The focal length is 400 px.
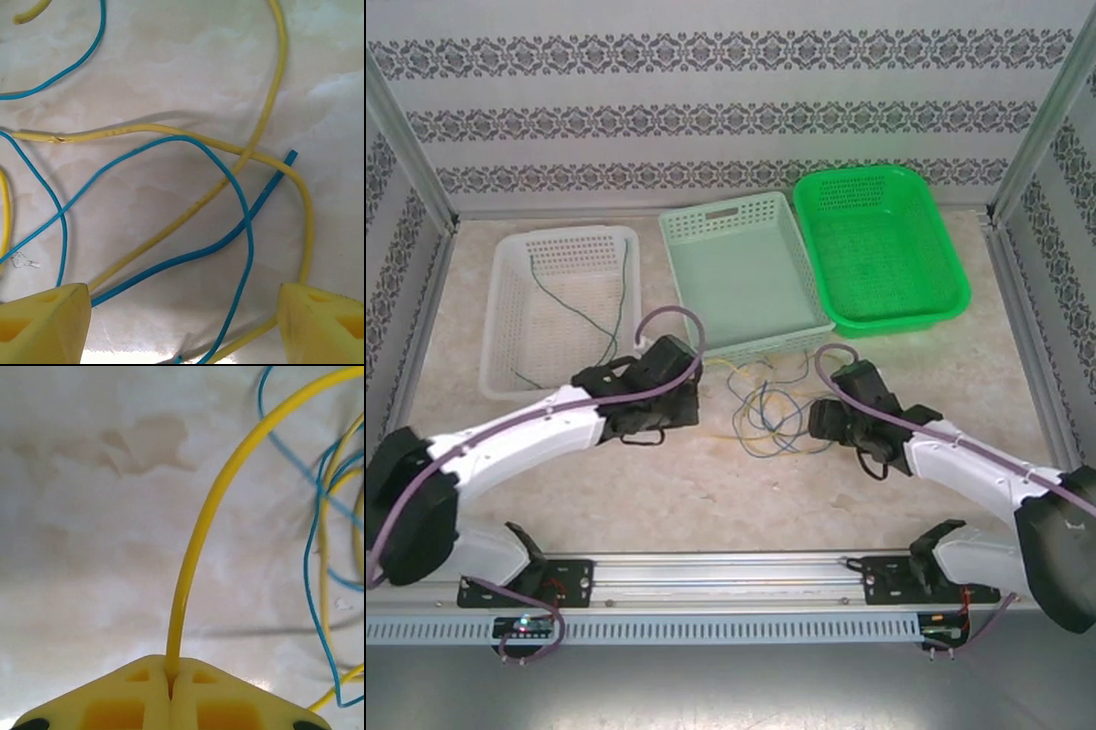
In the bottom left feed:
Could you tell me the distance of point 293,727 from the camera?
0.064m

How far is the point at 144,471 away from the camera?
174 mm

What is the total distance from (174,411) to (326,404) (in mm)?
81

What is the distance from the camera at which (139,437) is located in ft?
0.565

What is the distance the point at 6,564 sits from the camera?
0.159 m

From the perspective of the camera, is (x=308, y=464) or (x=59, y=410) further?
(x=308, y=464)

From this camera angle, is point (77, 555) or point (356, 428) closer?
point (77, 555)

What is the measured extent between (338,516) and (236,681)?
0.149 m

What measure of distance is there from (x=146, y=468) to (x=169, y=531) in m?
0.030

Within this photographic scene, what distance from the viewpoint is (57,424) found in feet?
0.529

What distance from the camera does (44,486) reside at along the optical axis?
161 millimetres

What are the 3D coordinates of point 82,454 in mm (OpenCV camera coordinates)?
(-42, -40, 165)

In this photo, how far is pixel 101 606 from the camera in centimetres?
17.1

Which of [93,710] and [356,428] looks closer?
[93,710]

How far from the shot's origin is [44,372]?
0.159m

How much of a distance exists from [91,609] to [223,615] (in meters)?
0.062

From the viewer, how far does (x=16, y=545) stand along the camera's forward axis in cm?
15.9

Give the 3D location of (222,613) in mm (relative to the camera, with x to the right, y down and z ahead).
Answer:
(19, 31, 189)

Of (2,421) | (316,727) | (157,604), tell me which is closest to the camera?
(316,727)

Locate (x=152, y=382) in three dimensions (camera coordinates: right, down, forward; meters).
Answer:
(-0.013, -0.074, 0.172)

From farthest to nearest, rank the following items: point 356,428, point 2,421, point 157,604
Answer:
point 356,428, point 157,604, point 2,421

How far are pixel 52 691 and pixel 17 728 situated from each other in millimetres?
114

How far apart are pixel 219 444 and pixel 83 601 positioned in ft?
0.309
